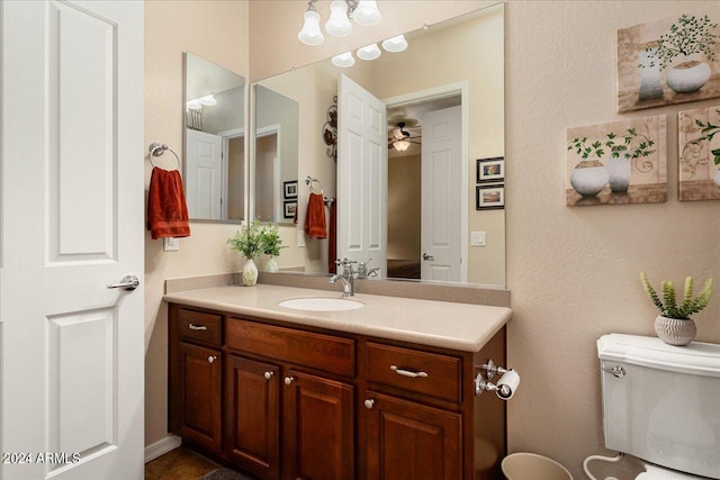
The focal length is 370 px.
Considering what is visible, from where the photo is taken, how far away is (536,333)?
1.53 meters

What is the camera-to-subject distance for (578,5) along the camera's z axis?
1450 mm

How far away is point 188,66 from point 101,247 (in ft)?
3.68

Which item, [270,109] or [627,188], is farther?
[270,109]

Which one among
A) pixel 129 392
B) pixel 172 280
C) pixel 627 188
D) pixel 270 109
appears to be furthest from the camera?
pixel 270 109

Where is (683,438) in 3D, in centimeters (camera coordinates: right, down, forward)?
(99, 61, 114)

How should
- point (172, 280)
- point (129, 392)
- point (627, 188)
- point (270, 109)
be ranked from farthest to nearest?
point (270, 109), point (172, 280), point (129, 392), point (627, 188)

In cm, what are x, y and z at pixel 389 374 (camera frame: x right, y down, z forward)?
(10, 45, 125)

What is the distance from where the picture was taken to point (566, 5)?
1.47 metres

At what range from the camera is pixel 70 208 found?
1421mm

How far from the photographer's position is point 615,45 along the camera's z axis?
1383mm

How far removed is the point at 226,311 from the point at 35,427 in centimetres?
75

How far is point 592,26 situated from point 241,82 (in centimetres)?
191

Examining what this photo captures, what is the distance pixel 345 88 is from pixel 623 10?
1263 mm

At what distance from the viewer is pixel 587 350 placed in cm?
143

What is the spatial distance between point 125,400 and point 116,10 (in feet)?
5.41

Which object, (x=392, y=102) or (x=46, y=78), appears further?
(x=392, y=102)

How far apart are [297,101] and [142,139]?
94 cm

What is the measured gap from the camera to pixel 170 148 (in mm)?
1977

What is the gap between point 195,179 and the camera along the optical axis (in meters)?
2.09

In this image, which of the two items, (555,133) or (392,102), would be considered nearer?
(555,133)

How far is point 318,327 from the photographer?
141cm

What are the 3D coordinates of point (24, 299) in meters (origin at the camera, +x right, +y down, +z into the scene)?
(-1.18, 0.21, 1.31)
